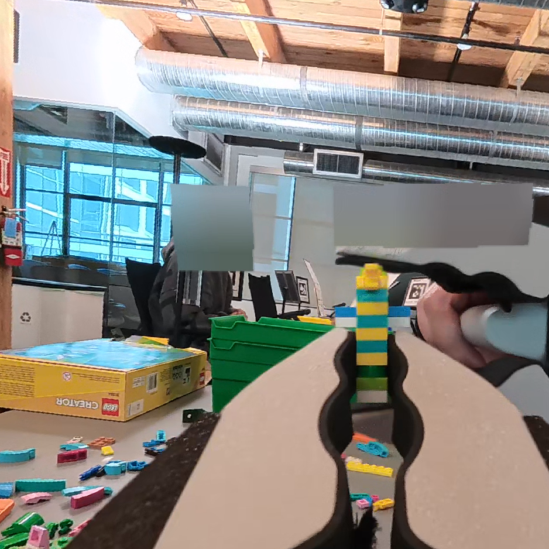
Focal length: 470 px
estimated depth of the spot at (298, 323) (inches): 30.1
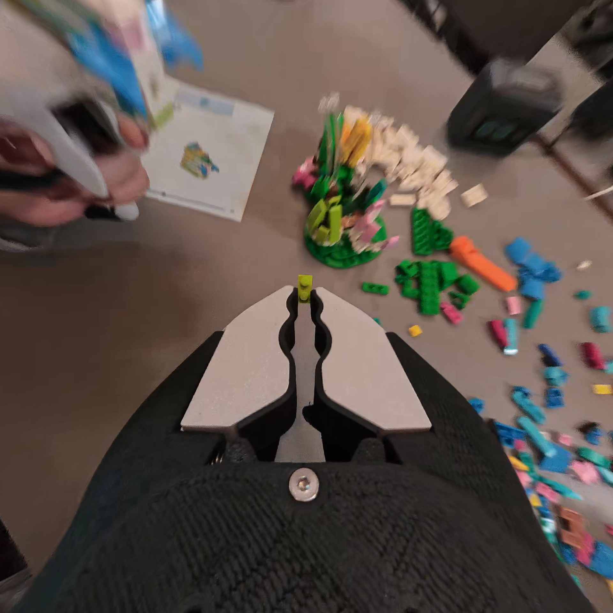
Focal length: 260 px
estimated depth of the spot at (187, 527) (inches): 1.7
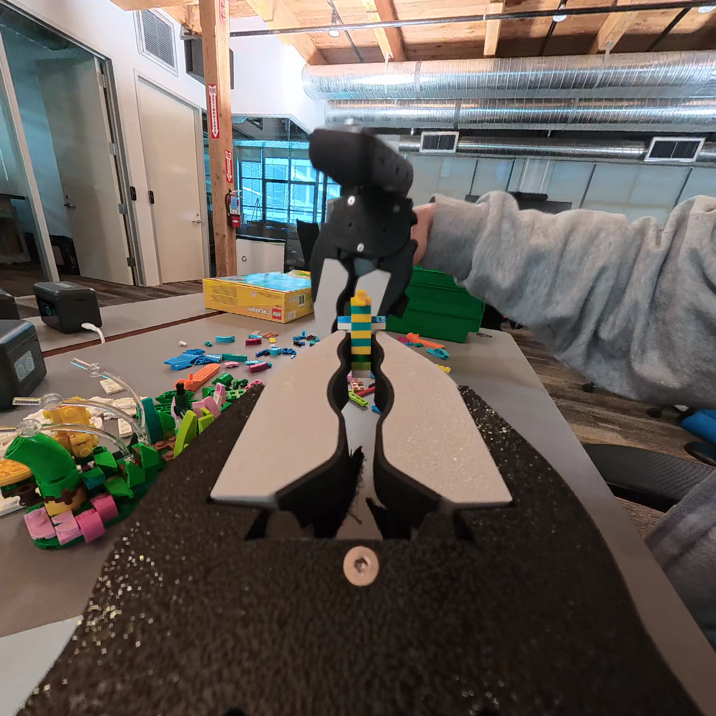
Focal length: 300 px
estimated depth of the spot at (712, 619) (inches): 8.5
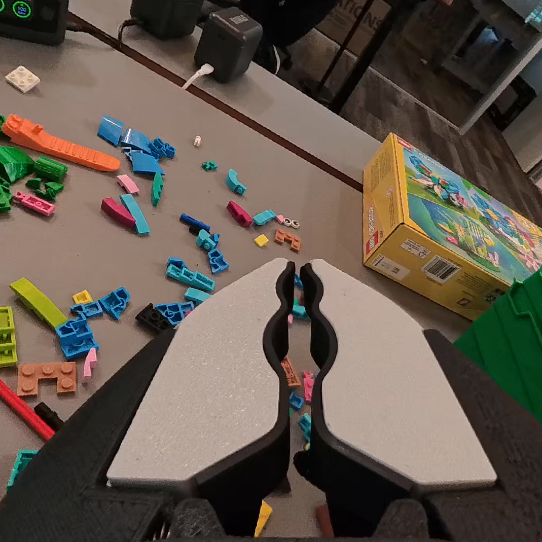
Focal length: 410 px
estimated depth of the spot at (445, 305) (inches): 16.3
